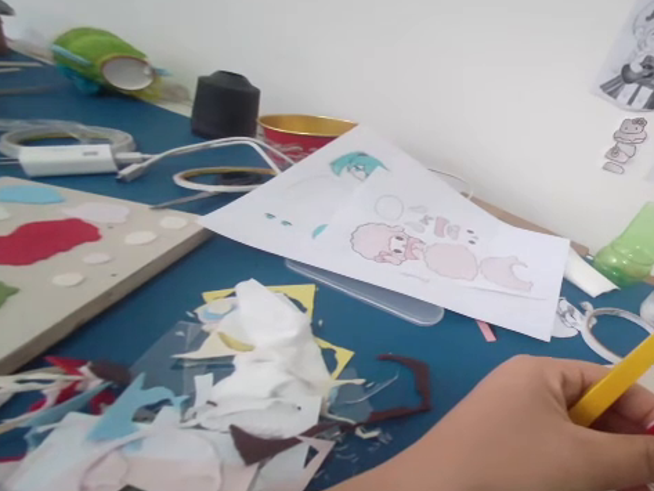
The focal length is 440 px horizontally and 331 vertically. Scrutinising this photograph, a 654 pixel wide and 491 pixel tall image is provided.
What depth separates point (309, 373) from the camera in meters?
0.295

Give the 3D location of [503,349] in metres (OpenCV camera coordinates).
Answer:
(0.127, 0.109, 0.325)

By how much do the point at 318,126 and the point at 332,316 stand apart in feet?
1.077

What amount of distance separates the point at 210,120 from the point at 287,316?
402 mm

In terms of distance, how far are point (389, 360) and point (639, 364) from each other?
0.194m

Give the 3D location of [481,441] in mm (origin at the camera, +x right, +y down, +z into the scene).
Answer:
(49, 88, 145)

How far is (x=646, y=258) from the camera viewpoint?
0.400 m

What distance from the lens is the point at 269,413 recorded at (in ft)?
0.865

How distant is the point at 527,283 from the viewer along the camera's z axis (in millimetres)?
390

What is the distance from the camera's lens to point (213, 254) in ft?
1.322

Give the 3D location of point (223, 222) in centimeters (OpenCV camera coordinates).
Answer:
(-7.1, -2.5, 41.8)

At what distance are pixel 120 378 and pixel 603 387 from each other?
25.0 centimetres

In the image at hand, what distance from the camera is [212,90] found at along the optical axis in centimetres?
60.6

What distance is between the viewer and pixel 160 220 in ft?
1.347

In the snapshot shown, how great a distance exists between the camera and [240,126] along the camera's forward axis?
0.624 m

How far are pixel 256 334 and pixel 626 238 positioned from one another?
36.8cm

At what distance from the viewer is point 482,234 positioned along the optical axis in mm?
464
